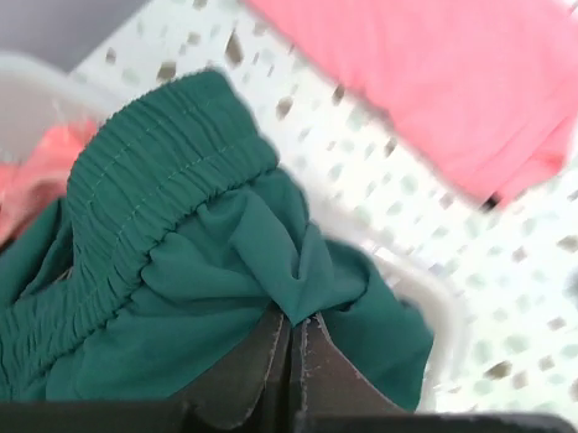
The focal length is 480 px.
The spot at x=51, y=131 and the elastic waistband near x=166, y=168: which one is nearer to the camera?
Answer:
elastic waistband near x=166, y=168
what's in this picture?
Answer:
A dark gripper at a green garment with a gathered band, over a whitish bin, with a pink cloth lying nearby on a speckled surface.
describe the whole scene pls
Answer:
A green piece of clothing with a gathered band fills much of the left and centre, with a dark gripper reaching it from the bottom edge. It lies over a pale bin that also has some pinkish fabric at the left. Beyond the bin is a white speckled surface with a pink cloth on it at the upper right.
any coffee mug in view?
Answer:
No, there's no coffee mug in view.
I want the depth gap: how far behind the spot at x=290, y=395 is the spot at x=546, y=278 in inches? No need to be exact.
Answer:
13
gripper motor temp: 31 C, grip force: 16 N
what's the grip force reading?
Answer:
The grip force is 16 N.
